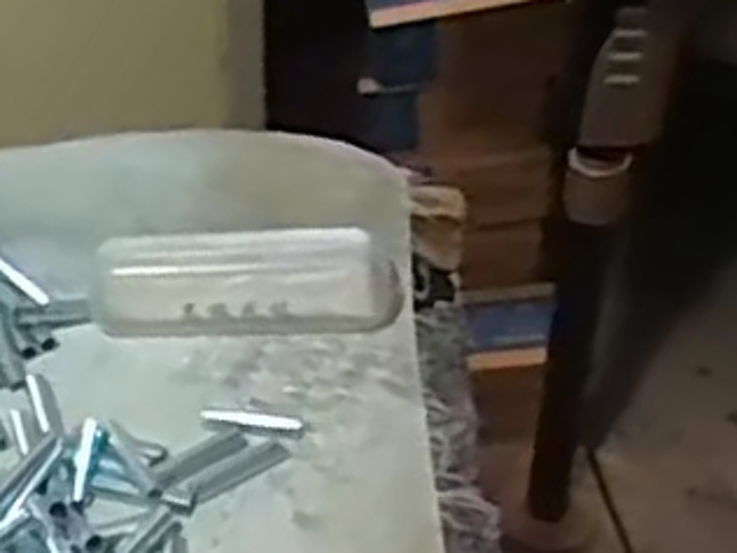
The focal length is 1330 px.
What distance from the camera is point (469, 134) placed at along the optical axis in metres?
1.454

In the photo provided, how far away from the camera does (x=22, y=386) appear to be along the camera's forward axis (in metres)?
0.612

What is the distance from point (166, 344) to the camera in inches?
25.22

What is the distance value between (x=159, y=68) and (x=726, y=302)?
931mm

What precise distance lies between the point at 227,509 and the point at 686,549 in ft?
2.953

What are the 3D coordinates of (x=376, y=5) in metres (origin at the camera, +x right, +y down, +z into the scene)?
(0.004, -0.261, 1.341)

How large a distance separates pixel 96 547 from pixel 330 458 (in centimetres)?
11.8

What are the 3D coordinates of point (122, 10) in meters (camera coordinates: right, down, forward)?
(-0.177, -0.191, 0.962)

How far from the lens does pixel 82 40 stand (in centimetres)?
97.9

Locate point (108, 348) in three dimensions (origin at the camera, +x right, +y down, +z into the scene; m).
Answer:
(-0.125, 0.034, 0.633)

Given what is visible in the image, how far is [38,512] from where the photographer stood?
1.773 feet

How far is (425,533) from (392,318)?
127mm

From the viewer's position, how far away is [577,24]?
4.470 feet

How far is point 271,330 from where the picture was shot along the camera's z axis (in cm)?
64.5

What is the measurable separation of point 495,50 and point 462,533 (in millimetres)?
918

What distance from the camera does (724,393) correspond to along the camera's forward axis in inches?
63.28

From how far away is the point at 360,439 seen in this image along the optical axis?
0.603 metres
